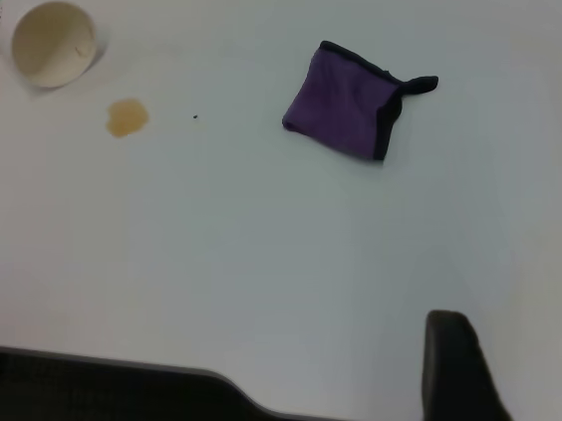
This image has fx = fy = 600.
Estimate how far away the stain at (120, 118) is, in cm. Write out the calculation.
True span ≈ 3.9 cm
Endpoints: (106, 124), (144, 109)
Apparent span = sqrt((144 - 106)^2 + (124 - 109)^2) = 41 px
Distance from the camera = focal length * true span / apparent span = 600 * 3.9 / 41 = 57.1 cm
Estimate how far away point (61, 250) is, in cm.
52.4
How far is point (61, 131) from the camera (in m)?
0.586
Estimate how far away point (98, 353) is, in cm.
48.0
